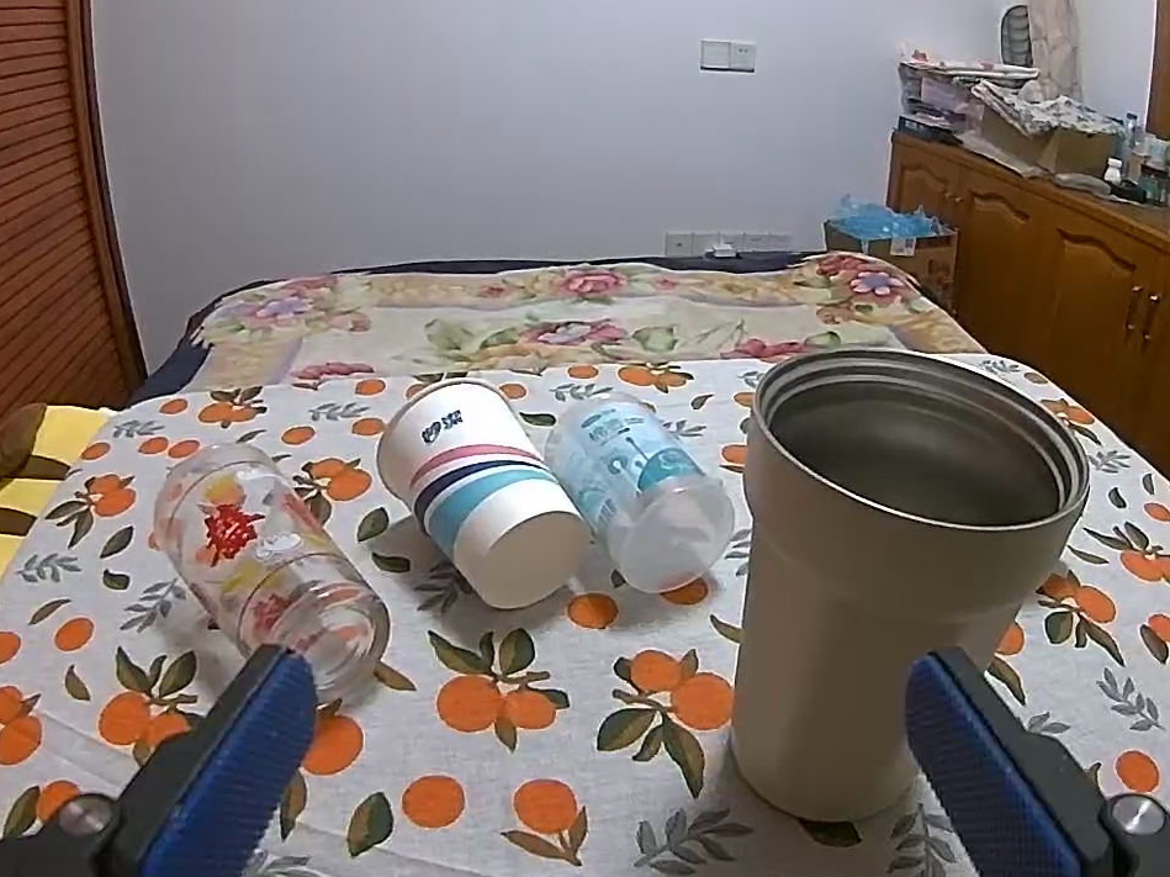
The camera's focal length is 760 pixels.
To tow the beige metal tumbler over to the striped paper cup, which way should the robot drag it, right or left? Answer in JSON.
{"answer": "left"}
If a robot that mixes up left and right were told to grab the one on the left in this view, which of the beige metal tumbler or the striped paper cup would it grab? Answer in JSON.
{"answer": "the beige metal tumbler"}
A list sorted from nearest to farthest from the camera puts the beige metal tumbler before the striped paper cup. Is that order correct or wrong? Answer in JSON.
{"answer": "correct"}
